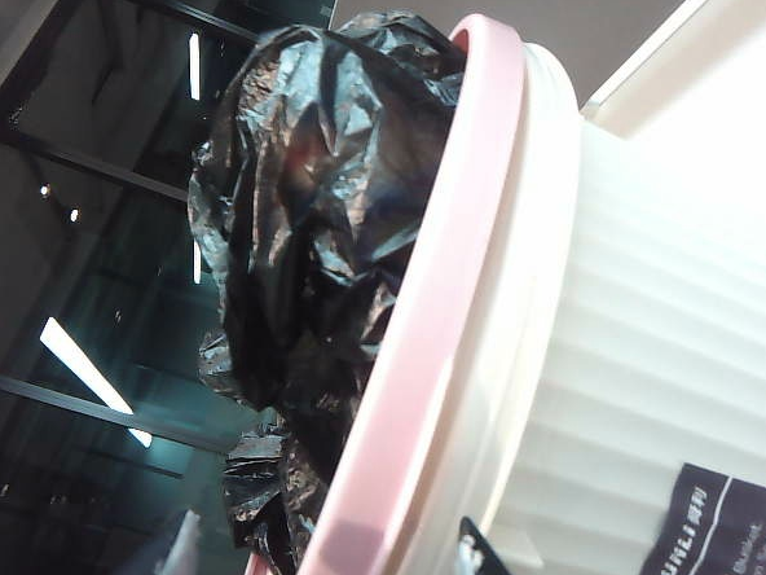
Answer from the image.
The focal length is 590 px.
Could you tell me the side and height adjustment to line the gripper up with the black garbage bag at column 317, row 163, in centimetres? Reply in plain English.

Needs 0.8 cm left and 3.1 cm up to point at the black garbage bag at column 317, row 163.

Along the viewing direction, how far away is the black garbage bag at column 317, row 163, in centimetres? Tell me briefly.

About 14.5 cm.

